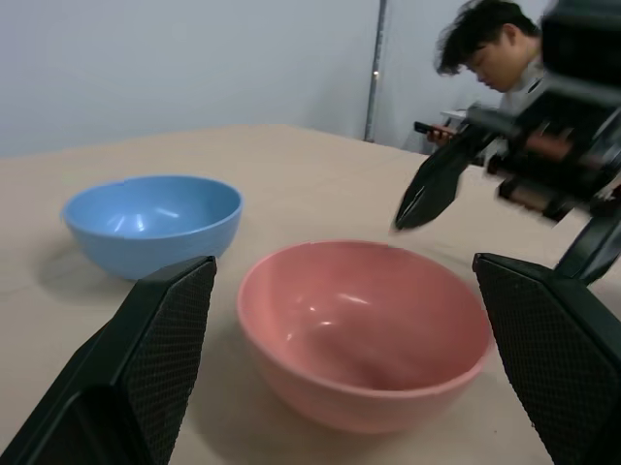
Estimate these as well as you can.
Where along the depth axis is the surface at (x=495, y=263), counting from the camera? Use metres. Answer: 0.092m
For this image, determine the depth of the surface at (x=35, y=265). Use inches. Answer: 12.5in
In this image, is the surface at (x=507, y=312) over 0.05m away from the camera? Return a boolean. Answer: True
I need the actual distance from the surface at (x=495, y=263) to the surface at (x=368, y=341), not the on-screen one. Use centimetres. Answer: 16.9cm
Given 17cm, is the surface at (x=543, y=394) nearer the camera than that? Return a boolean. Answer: True
